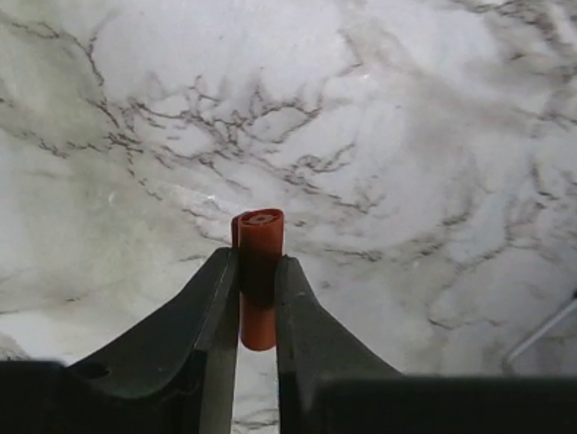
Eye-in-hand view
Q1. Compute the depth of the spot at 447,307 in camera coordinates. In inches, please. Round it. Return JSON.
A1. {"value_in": 12}

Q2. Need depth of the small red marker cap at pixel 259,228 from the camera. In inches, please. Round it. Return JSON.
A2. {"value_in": 5}

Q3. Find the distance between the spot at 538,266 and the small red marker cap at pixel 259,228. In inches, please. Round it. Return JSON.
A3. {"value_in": 10}

